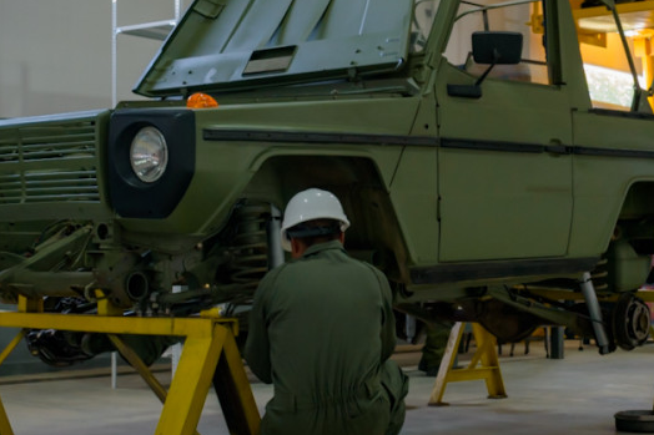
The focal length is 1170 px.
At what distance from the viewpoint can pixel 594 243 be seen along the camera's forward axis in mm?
6147

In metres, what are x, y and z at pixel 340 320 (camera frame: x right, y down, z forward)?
(0.05, 0.39, 4.39)

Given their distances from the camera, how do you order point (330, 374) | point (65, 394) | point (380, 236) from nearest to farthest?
point (330, 374) < point (380, 236) < point (65, 394)

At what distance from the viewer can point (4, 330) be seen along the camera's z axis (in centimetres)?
958

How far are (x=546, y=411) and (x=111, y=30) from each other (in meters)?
4.96

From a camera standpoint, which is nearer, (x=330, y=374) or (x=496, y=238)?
(x=330, y=374)

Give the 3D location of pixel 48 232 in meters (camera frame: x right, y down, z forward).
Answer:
(-1.17, 0.06, 4.99)

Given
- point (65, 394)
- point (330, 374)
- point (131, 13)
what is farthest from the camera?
point (131, 13)

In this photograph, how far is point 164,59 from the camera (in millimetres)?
6192

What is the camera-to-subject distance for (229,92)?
19.0 feet

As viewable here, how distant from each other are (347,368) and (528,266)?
1.65 metres

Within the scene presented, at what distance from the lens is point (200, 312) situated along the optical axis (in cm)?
512

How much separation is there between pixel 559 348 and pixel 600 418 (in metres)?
4.49

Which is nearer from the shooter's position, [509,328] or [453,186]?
[453,186]

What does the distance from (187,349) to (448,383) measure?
4876 millimetres

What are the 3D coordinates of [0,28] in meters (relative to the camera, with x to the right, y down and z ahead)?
(-2.66, -1.55, 9.64)

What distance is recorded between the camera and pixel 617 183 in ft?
20.5

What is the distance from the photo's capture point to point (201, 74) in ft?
19.5

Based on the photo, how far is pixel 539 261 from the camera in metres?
5.81

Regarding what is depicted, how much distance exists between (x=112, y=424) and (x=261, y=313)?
3112 mm

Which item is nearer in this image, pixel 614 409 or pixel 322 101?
pixel 322 101

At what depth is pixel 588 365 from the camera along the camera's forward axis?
1121 cm

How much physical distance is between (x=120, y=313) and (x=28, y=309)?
0.60 metres
